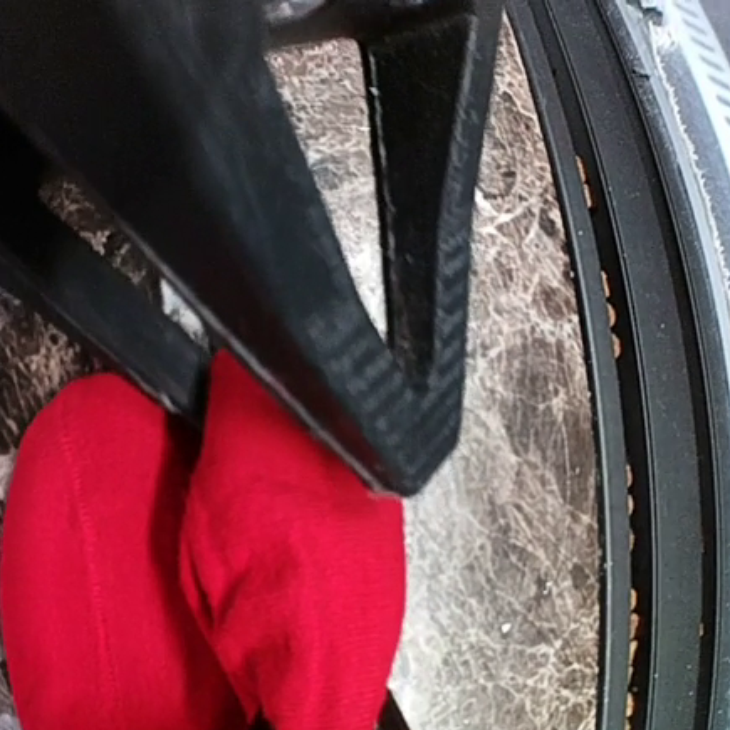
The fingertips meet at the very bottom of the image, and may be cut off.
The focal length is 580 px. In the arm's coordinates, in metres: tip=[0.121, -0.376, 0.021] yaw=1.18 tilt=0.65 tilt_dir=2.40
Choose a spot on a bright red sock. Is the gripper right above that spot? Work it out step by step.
Bright red sock: pixel (292, 549)
Going straight down, the gripper lands at: (309, 685)
Offset right in the picture ≈ -0.010 m
Offset up in the picture ≈ 0.029 m
Picture right, in the arm's axes = (cos(yaw), sin(yaw)) = (cos(1.18), sin(1.18)) = (0.381, 0.925)
Picture up, in the arm's axes = (-sin(yaw), cos(yaw)) = (-0.925, 0.381)
Move = offset right × picture right + offset up × picture up = -0.010 × (0.381, 0.925) + 0.029 × (-0.925, 0.381) = (-0.031, 0.002) m
Target = tip + move = (0.121, -0.376) + (-0.031, 0.002) = (0.090, -0.374) m
Length of the move = √((-0.031)² + 0.002²) = 0.031 m
Lined up (within 0.02 m)? 0.031 ≥ 0.02, so no
